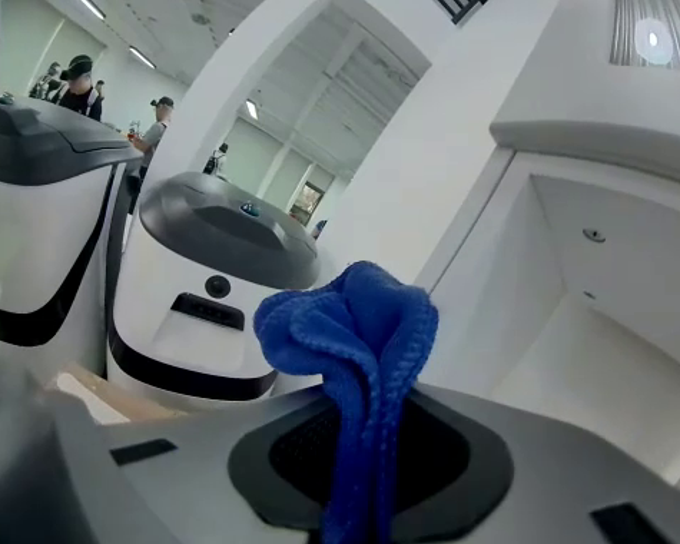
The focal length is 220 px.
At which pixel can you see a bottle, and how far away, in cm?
I can't tell, because I don't see any bottle.
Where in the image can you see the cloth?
357,347
